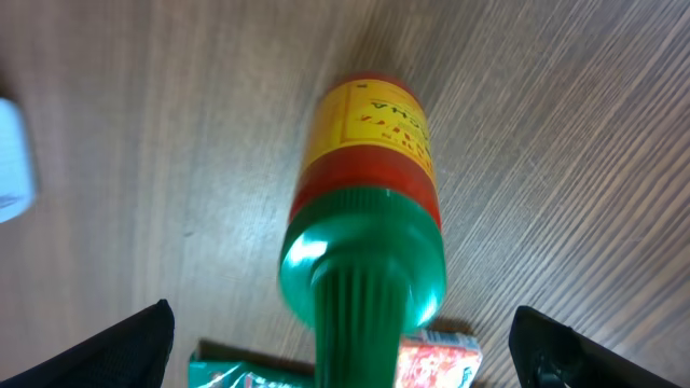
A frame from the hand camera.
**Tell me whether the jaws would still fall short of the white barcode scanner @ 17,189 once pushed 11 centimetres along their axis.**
Yes

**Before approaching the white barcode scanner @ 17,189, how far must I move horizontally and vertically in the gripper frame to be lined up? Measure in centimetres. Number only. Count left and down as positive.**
[+23.0, +2.8]

